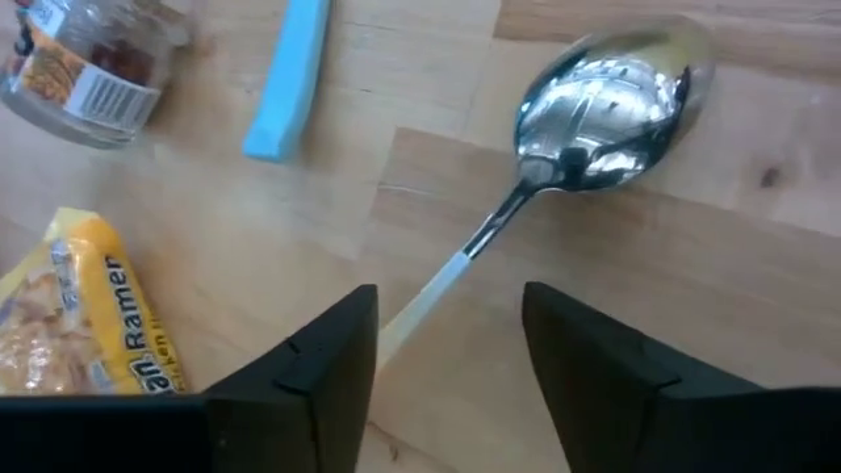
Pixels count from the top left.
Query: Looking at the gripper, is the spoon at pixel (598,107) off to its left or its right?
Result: Should be right.
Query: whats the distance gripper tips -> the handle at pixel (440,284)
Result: That's about 11mm.
